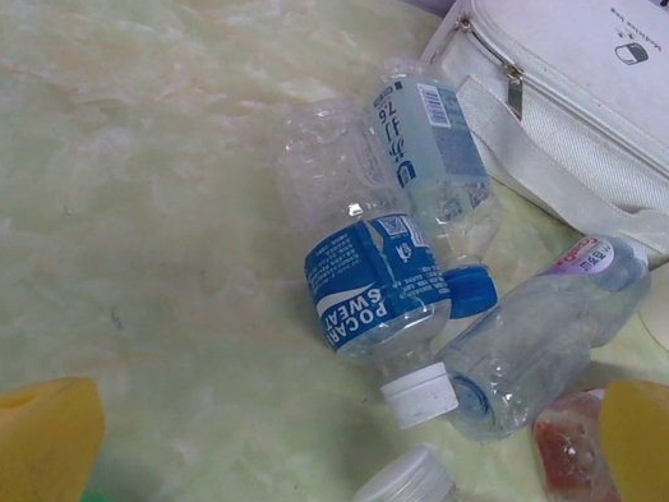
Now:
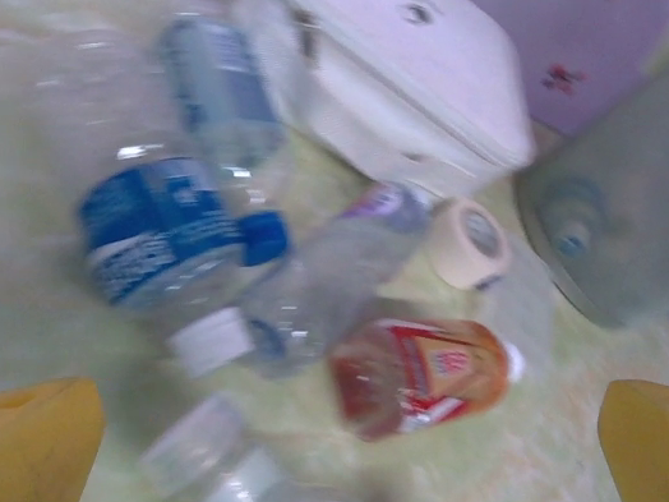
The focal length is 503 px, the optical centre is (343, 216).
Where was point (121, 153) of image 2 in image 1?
[345, 211]
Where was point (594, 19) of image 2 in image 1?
out of view
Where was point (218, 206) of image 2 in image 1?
[428, 262]
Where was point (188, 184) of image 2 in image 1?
[401, 241]
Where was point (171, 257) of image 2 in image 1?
[385, 310]
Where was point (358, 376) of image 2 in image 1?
[564, 446]
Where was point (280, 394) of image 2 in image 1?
[479, 452]
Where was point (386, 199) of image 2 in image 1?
[599, 257]
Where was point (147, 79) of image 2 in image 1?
[366, 141]
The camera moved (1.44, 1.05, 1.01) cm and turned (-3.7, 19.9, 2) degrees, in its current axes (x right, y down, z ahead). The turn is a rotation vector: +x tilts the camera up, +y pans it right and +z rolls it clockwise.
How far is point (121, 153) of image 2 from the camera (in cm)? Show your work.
In image 1: (345, 211)
Lens distortion: small
Without the rotation = (345, 211) rotated by (3.7, -19.9, -2) degrees = (162, 180)
Shift in x = 162 − 121 = 41 px
Pixels from centre = 162 − 343 = -181 px
Depth = (focal length × move right − pixels from centre × move ahead) / shift = (503 × 1.44 − (-181) × 1.01) / 41 = (724.32 − (-182.81)) / 41 = 907.13 / 41 = 22.1 cm
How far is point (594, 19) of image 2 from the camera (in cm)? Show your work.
In image 1: out of view, so can't triangulate
Depth by eye ≈ 62.7 cm
